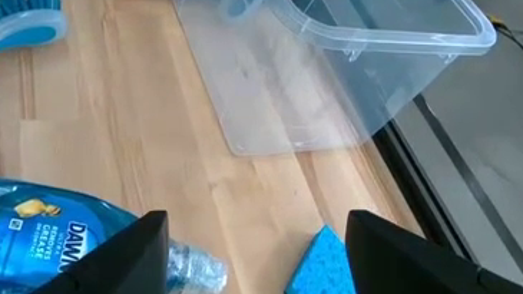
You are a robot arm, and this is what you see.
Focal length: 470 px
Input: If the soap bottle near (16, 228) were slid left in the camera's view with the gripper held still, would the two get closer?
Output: no
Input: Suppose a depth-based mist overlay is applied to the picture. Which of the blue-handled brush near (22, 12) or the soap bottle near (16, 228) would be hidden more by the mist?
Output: the blue-handled brush
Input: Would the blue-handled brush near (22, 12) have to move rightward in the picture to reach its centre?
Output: yes
